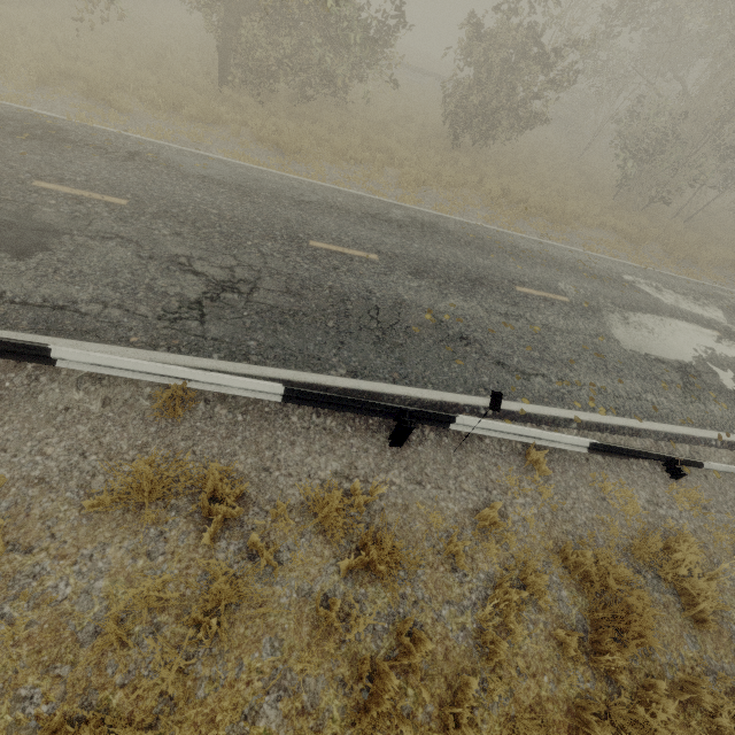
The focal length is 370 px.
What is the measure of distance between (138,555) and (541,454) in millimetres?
5224

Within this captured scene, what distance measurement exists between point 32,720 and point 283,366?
3.99 meters

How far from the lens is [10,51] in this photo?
10922 mm

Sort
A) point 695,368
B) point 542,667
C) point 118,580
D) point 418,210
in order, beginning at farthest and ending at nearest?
point 418,210 > point 695,368 > point 542,667 > point 118,580

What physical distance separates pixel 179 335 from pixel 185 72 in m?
13.3

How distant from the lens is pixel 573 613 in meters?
4.31

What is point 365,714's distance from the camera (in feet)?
10.3

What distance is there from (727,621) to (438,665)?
4135mm

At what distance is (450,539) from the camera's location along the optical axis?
4457 mm

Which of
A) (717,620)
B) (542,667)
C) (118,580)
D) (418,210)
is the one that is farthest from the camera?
(418,210)

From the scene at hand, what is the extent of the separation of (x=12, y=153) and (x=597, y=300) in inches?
527

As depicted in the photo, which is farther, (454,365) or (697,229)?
(697,229)

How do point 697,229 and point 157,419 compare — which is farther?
point 697,229

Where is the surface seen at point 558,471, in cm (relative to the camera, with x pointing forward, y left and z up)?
(571, -297, -162)

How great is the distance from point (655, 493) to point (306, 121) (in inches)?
592

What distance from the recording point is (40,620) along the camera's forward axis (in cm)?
311

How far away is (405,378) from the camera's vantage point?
5.96 metres

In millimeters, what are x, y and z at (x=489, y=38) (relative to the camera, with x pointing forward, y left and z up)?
(14305, -4761, 12807)

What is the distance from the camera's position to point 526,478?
5.46 meters

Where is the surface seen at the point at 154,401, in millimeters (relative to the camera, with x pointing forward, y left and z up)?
(4699, 2724, -433)

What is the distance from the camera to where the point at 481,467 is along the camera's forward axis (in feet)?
17.6

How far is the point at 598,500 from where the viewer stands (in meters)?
5.55

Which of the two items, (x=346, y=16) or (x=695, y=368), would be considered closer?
(x=695, y=368)
